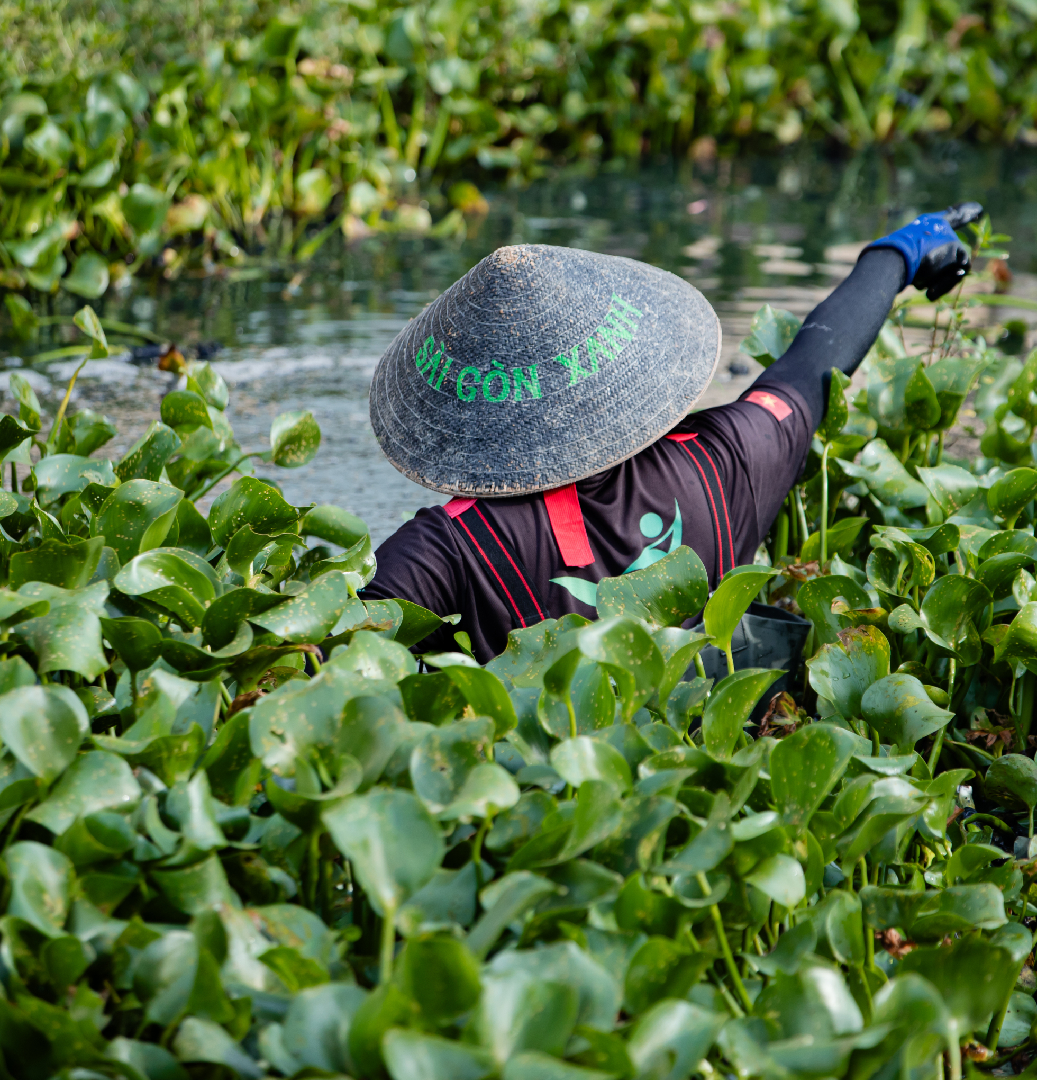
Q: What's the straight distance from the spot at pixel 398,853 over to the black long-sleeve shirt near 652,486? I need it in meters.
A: Around 0.73 metres
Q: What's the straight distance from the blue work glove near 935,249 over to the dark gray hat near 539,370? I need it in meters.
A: Around 0.69 metres
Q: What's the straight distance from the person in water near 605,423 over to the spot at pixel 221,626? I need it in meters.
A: Around 0.51 metres
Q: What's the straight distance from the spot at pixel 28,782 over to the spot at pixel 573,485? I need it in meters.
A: Around 0.75 metres
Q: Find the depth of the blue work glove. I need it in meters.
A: Around 2.35 metres
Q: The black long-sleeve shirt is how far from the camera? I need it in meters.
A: Around 2.04 metres
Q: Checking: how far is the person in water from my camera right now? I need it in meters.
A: Around 1.96 metres
